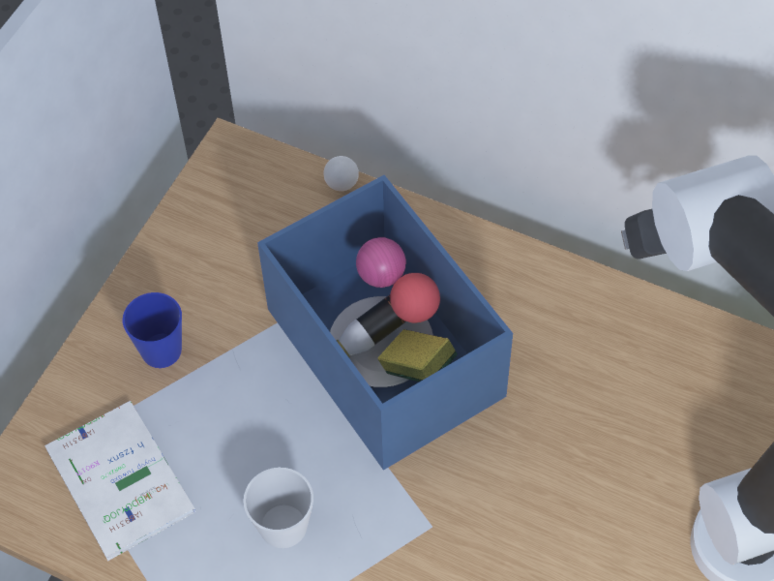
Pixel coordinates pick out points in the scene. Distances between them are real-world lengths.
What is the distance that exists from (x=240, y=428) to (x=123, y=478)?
16.9 cm

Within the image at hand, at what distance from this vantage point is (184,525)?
1.994 m

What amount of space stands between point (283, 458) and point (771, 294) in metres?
0.759

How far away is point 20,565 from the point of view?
2.503 metres

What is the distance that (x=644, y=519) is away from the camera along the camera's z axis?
78.26 inches

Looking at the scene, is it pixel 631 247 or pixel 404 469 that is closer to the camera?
pixel 631 247

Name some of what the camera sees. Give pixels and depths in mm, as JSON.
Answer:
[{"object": "sponge", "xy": [416, 355], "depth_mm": 2042}]

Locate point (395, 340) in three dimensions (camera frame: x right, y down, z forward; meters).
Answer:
(0.011, 0.068, 2.094)

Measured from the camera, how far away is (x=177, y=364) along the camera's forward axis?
2122mm

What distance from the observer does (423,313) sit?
202.2 cm

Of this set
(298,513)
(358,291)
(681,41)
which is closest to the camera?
(681,41)

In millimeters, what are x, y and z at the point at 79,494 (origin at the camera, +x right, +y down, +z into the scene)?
(-402, 267, 2005)

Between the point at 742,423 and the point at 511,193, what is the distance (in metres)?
0.483

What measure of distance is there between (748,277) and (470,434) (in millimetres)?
584

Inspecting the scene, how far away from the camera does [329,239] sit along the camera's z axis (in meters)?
2.108

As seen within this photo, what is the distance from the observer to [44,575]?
260.8 cm

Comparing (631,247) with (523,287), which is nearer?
(631,247)

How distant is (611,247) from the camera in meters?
2.260
